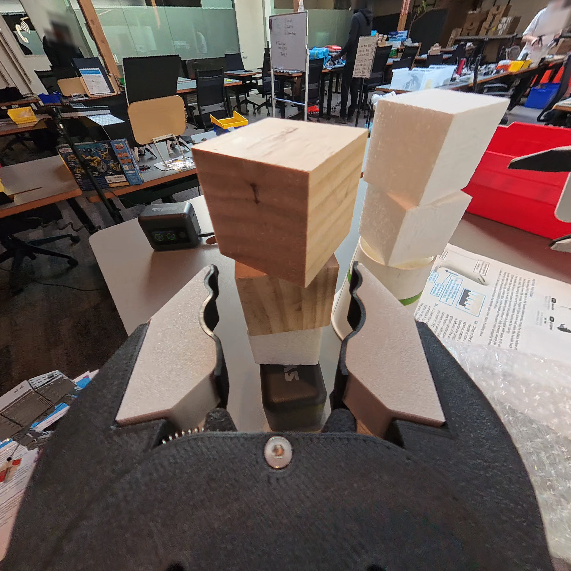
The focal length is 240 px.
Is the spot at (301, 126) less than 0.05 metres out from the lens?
No

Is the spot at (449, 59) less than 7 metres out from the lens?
Yes

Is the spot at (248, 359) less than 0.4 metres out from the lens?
Yes

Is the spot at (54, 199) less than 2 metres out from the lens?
Yes

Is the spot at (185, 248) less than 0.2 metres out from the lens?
No

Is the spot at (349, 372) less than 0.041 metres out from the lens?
No

